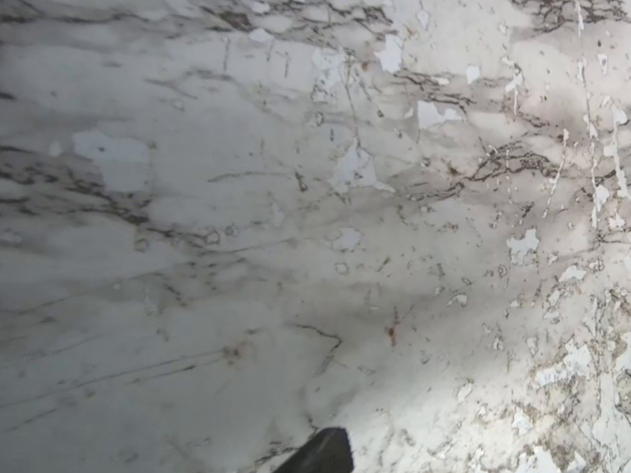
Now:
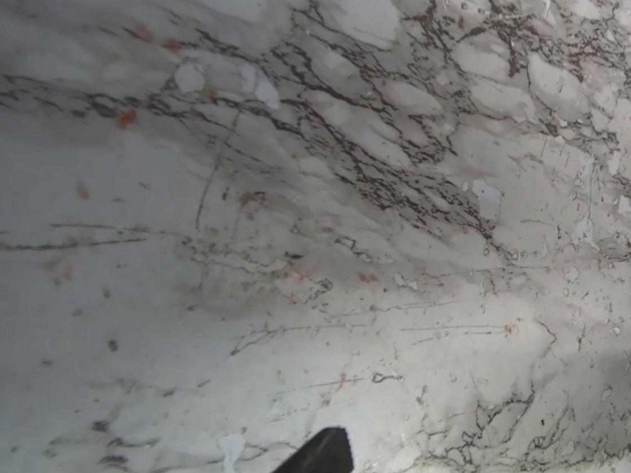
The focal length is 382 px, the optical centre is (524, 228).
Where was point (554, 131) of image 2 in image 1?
[244, 23]
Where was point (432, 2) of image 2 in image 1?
out of view
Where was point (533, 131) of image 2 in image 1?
[193, 30]
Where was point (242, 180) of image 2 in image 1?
out of view
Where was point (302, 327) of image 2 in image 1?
out of view
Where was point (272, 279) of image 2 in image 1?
out of view
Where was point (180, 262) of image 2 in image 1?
out of view
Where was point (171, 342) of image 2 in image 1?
out of view
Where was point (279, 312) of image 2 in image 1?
out of view
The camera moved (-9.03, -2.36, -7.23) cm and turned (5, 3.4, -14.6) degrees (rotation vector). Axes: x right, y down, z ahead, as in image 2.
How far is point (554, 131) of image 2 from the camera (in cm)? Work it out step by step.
Same point in image 1: (244, 23)
Lens distortion: small, but non-square pixels can throw off triangulation
Depth ≈ 18.9 cm
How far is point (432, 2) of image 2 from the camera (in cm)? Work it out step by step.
Same point in image 1: out of view, so can't triangulate
Depth ≈ 15.5 cm
